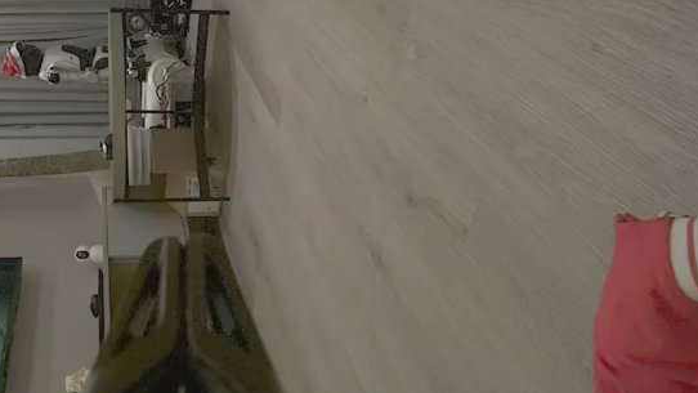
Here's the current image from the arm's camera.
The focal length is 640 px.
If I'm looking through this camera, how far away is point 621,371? ~0.49 m
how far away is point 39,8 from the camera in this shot ~3.39 m
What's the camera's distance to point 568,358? ~0.80 m
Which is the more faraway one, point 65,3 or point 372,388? point 65,3
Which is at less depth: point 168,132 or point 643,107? point 643,107
